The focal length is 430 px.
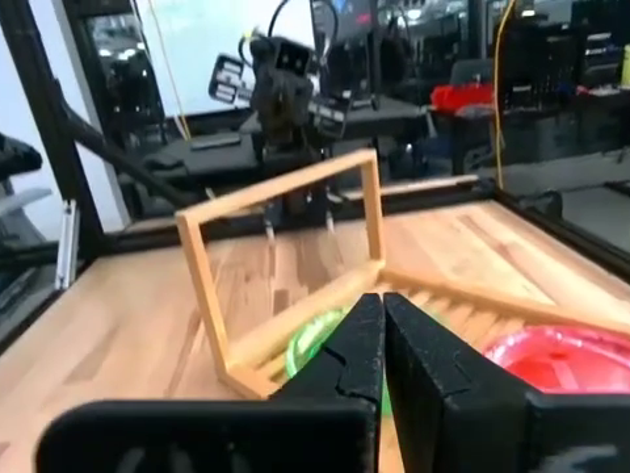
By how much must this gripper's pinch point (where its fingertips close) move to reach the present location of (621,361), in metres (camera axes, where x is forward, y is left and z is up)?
(0.232, -0.242, -0.088)

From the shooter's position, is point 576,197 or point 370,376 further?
point 576,197

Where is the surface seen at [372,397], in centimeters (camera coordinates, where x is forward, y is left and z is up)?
(5.8, -0.8, -2.2)

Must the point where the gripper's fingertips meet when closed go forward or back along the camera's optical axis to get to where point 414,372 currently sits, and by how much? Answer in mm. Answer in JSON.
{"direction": "back", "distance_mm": 36}

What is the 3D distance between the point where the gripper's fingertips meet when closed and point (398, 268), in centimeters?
45.0

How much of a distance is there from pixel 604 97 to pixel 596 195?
1.086 metres

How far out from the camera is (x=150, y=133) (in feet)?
11.840

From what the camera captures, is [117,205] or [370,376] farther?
[117,205]

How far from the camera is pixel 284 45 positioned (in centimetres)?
58.1

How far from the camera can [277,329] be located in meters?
0.443

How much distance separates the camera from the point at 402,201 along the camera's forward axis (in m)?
0.810

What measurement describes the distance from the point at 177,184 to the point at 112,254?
35.6 cm

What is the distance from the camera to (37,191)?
1663 millimetres

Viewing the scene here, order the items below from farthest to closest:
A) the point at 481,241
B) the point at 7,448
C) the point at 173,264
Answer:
the point at 173,264 > the point at 481,241 > the point at 7,448

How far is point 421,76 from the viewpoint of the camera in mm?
3439

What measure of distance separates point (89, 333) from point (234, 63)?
15.22 inches

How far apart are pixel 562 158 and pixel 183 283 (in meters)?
4.191

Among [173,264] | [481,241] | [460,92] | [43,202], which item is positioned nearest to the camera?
[481,241]

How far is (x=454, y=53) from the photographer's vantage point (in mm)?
3382

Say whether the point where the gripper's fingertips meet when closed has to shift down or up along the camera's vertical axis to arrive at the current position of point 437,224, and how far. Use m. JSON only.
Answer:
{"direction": "up", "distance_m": 0.040}

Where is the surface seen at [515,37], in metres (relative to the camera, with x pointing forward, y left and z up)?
(2.196, -1.077, 1.071)

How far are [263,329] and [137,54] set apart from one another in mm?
3597

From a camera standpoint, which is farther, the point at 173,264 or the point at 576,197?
the point at 576,197

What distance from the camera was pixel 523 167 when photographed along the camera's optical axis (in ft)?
12.782

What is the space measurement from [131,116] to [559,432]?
3971 mm

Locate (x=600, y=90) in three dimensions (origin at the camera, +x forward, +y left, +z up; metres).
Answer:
(2.469, -1.755, 0.901)

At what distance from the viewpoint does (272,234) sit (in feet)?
2.508
